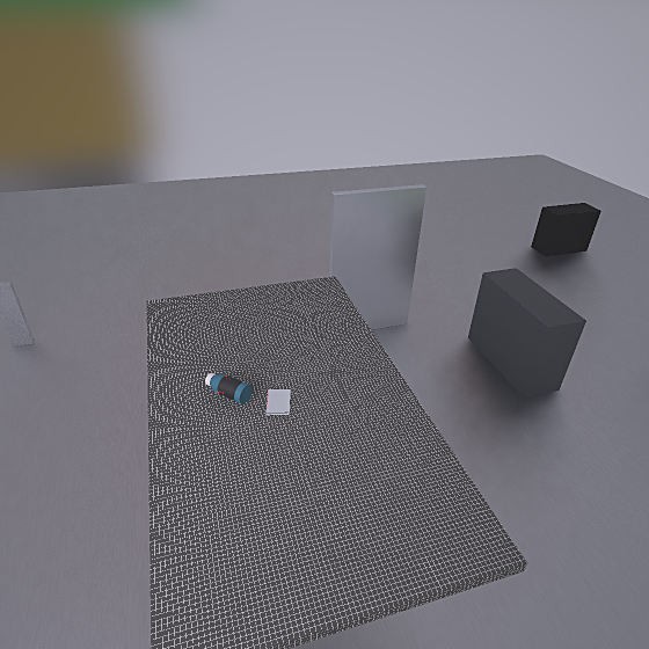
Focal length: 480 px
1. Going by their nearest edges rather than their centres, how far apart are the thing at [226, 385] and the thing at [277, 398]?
0.038 m
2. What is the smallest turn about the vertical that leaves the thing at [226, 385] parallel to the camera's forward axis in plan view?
62 degrees
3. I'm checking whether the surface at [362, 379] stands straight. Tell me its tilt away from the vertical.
90 degrees
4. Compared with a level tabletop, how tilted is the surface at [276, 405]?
0 degrees
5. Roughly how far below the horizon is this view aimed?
34 degrees
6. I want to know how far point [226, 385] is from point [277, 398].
0.124 m
